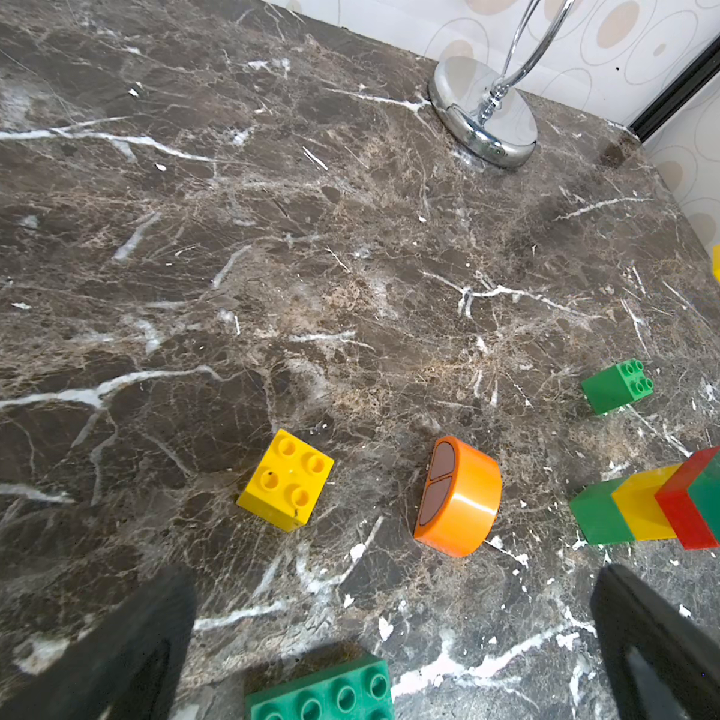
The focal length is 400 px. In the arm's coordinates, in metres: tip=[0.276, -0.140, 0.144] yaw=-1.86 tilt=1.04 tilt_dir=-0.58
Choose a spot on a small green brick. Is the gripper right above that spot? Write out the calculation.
Small green brick: pixel (345, 691)
Where the gripper would land: (275, 594)
Offset right in the image ~ 0.033 m
Offset up in the image ~ -0.036 m
Image right, in the arm's axes = (cos(yaw), sin(yaw)) = (cos(-1.86), sin(-1.86)) = (-0.285, -0.958)
Image up, in the arm's axes = (-sin(yaw), cos(yaw)) = (0.958, -0.285)
Move = offset right * image right + offset up * image up = 0.033 * (-0.285, -0.958) + (-0.036) * (0.958, -0.285) = (-0.044, -0.021) m
New position = tip + move = (0.276, -0.140) + (-0.044, -0.021) = (0.232, -0.161) m
Length of the move = sqrt((-0.044)**2 + (-0.021)**2) = 0.049 m
Lined up (within 0.02 m)? 0.049 >= 0.02, so no
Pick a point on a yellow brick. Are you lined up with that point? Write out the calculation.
Yellow brick: pixel (282, 493)
Where the gripper would land: (275, 594)
Offset right in the image ~ -0.010 m
Offset up in the image ~ 0.038 m
Image right, in the arm's axes = (cos(yaw), sin(yaw)) = (cos(-1.86), sin(-1.86)) = (-0.285, -0.958)
Image up, in the arm's axes = (-sin(yaw), cos(yaw)) = (0.958, -0.285)
Move = offset right * image right + offset up * image up = -0.010 * (-0.285, -0.958) + 0.038 * (0.958, -0.285) = (0.039, -0.001) m
New position = tip + move = (0.276, -0.140) + (0.039, -0.001) = (0.315, -0.141) m
Length of the move = sqrt(0.039**2 + (-0.001)**2) = 0.039 m
Lined up (within 0.02 m)? 0.039 >= 0.02, so no
